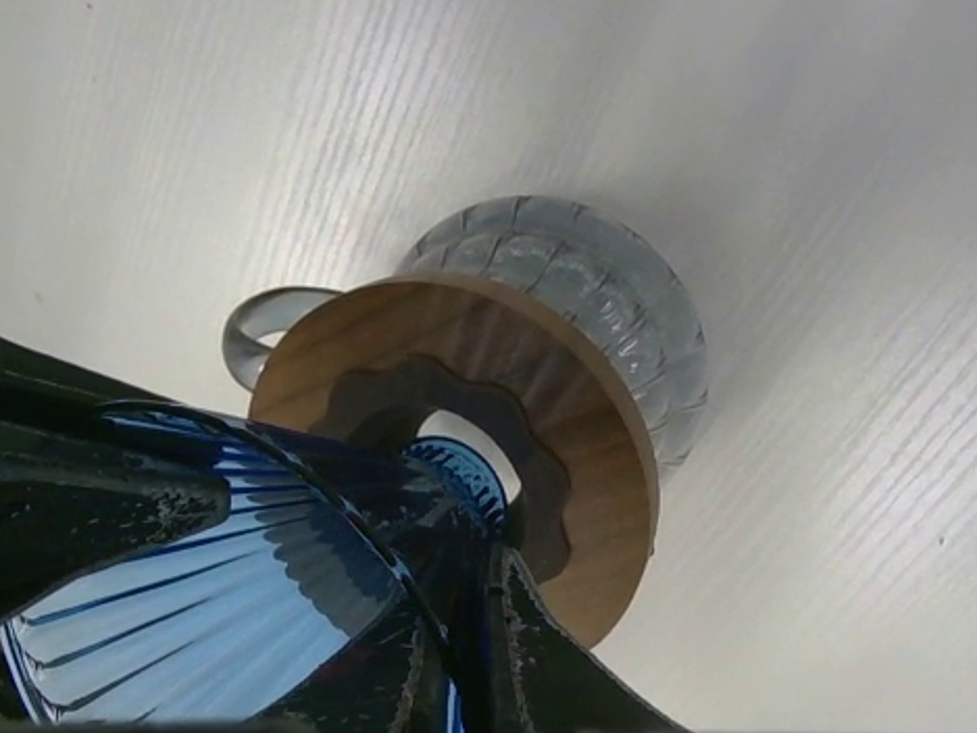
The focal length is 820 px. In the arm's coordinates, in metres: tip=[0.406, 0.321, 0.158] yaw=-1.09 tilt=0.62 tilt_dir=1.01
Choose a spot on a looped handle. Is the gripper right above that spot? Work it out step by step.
Looped handle: pixel (271, 311)
Where the gripper would land: (526, 499)
Error right in the picture ≈ -0.093 m
Error up in the picture ≈ 0.026 m
Picture right, in the arm's axes = (cos(yaw), sin(yaw)) = (cos(-1.09), sin(-1.09)) = (0.462, -0.887)
Picture up, in the arm's axes = (-sin(yaw), cos(yaw)) = (0.887, 0.462)
Move = error right × picture right + error up × picture up = -0.093 × (0.462, -0.887) + 0.026 × (0.887, 0.462) = (-0.020, 0.095) m
New position = tip + move = (0.406, 0.321) + (-0.020, 0.095) = (0.386, 0.416) m
Distance to move = √((-0.020)² + 0.095²) = 0.097 m
Lined up (within 0.02 m)? 0.097 ≥ 0.02, so no
